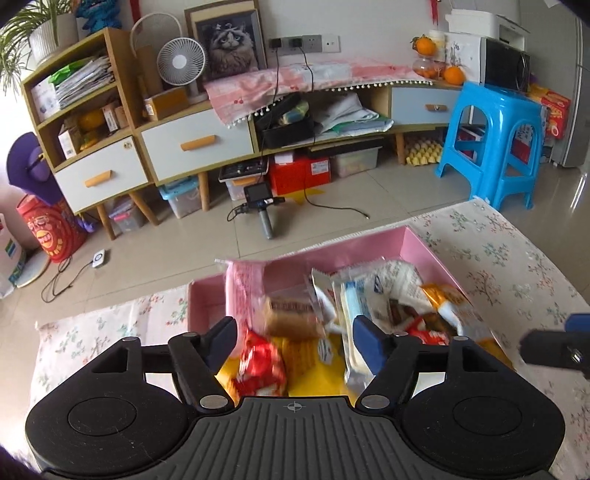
sensor-to-brown biscuit pack seen at column 293, row 319 distance - 203 mm
spatial distance the brown biscuit pack seen at column 293, row 319 to the red packet seen at column 260, row 364 - 46 mm
far object the red packet seen at column 260, row 364 vs the pink bag seen at column 243, row 292 - the pink bag
the pink bag seen at column 243, row 292 ↔ the point at column 398, row 424 distance - 196 mm
deeper of the point at column 89, row 218 and the point at column 398, row 424 - the point at column 89, row 218
the point at column 332, row 253 depth - 295 mm
viewer distance to the point at column 402, row 159 - 1132 mm
relative depth the point at column 104, row 271 wrt the point at column 245, row 299 - 624 mm
